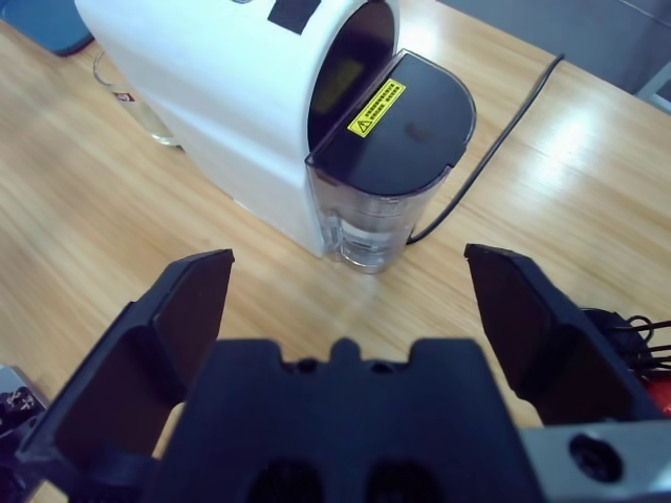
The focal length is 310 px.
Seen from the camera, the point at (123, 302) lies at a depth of 32 cm.
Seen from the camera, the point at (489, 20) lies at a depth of 146 cm.
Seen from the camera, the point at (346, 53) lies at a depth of 18 cm.
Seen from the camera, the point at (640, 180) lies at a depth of 36 cm.
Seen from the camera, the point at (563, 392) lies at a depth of 8 cm.
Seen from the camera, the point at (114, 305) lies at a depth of 32 cm.
